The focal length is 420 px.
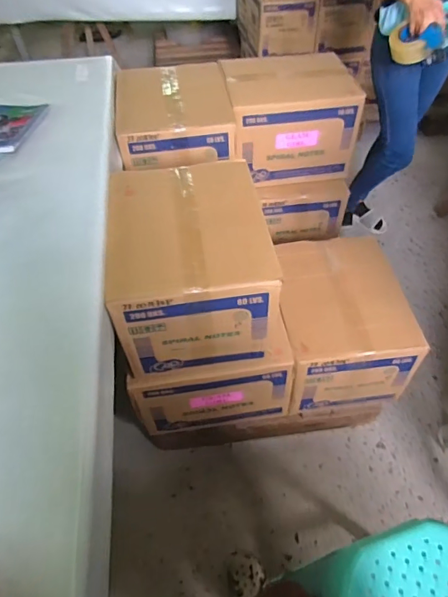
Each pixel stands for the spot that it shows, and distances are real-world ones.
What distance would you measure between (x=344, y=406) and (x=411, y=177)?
161.2 centimetres

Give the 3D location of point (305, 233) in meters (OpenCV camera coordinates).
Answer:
(0.297, -0.238, 1.523)

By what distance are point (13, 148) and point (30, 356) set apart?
1.994ft

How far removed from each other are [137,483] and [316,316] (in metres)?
0.758

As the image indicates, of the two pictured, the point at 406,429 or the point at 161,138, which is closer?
the point at 161,138

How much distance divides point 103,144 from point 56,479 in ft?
2.559

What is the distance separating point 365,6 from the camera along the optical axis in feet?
6.472

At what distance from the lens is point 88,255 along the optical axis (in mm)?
802

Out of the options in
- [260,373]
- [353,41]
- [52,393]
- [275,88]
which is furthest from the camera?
[353,41]

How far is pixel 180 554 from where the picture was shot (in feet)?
3.952

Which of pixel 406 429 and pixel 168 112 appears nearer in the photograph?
pixel 168 112

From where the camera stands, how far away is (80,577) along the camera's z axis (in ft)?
1.588

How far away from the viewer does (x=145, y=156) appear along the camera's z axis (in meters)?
1.196

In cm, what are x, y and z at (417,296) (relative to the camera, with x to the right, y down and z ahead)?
(81.6, -0.8, 176.5)

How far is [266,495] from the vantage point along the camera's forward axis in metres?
1.283

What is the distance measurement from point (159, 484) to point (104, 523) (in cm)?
75.7

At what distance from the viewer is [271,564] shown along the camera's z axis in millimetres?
1170

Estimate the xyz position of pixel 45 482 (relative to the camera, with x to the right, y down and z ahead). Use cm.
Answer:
(-22.9, 23.7, 55.3)

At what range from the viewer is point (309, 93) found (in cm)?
128.2

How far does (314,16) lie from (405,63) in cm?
100.7

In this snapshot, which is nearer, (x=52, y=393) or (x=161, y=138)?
(x=52, y=393)

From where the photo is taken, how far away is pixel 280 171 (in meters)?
1.415

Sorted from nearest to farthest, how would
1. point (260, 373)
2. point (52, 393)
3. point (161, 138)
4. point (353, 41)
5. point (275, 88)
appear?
point (52, 393)
point (260, 373)
point (161, 138)
point (275, 88)
point (353, 41)
